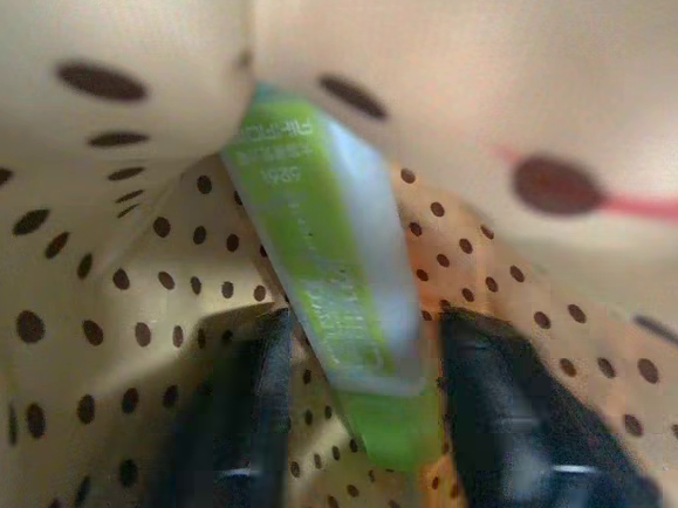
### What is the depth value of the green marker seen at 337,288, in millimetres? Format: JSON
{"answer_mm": 93}

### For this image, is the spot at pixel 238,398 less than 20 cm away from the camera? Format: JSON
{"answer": true}

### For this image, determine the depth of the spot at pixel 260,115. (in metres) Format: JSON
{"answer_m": 0.081}

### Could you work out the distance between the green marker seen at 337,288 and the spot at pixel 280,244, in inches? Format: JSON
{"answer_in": 0.6}

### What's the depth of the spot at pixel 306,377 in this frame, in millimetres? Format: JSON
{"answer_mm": 114}

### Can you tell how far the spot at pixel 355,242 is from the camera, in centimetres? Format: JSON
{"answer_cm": 8.6}

